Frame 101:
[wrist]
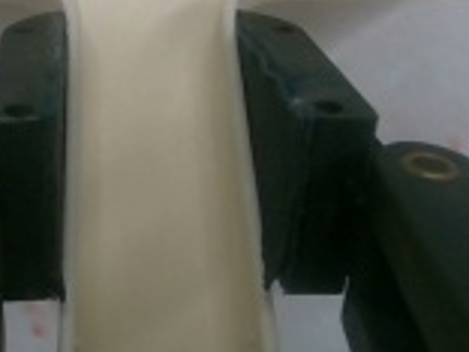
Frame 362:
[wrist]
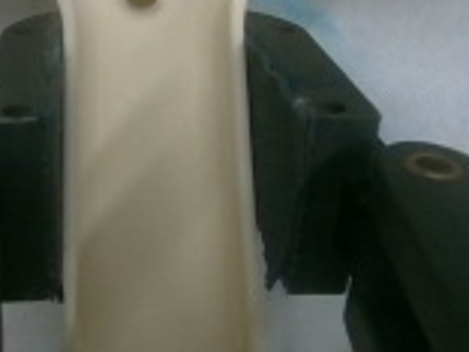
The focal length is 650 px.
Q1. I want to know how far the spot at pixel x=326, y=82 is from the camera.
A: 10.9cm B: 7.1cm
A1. B

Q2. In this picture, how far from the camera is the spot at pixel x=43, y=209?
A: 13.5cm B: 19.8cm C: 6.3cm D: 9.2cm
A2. C

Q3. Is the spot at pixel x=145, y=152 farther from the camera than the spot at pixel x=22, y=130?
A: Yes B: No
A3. A

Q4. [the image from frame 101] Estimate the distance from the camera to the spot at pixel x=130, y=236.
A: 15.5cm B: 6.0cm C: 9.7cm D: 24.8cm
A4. C

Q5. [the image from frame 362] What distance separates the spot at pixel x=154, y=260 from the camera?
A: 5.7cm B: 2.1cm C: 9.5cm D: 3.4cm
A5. C

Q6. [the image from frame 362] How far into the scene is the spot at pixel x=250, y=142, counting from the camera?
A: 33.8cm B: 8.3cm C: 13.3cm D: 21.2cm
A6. B

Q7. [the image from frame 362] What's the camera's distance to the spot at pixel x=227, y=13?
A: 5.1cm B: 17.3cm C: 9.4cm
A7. C

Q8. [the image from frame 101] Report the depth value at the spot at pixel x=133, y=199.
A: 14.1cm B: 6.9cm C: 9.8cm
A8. C

